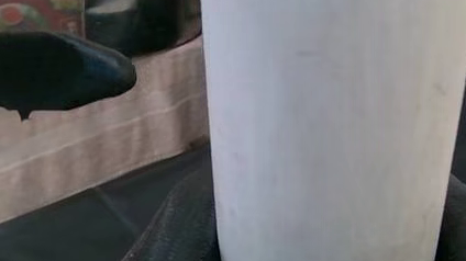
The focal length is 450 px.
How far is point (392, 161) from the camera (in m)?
0.054
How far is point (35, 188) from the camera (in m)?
0.697
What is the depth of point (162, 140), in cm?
80.5
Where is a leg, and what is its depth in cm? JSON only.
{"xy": [340, 92], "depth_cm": 5.2}
